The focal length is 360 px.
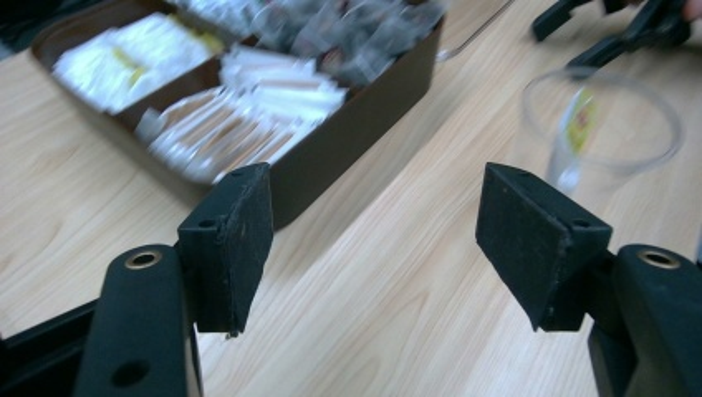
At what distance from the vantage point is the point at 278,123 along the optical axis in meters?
0.235

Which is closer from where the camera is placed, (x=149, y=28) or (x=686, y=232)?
(x=686, y=232)

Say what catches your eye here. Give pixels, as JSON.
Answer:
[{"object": "cup", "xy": [600, 124]}]

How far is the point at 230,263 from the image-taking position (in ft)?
0.246

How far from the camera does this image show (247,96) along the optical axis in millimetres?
250

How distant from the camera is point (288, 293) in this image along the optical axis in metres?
0.219

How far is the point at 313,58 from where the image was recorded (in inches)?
10.24

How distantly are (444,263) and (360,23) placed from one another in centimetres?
19.1

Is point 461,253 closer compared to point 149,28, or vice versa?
point 461,253

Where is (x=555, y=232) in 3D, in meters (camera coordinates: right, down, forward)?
(0.042, 0.007, 0.074)

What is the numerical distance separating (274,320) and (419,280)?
9.1 cm

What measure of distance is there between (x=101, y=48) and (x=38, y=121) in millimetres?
86

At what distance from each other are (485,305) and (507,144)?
0.460ft

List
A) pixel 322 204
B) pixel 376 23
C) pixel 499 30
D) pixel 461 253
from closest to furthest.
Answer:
pixel 461 253 < pixel 322 204 < pixel 376 23 < pixel 499 30

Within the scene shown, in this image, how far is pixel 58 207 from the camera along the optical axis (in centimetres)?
26.0

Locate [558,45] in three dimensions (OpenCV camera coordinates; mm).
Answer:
(217, -160, 373)

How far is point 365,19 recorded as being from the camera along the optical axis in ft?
0.920

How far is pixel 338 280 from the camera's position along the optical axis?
0.224 meters
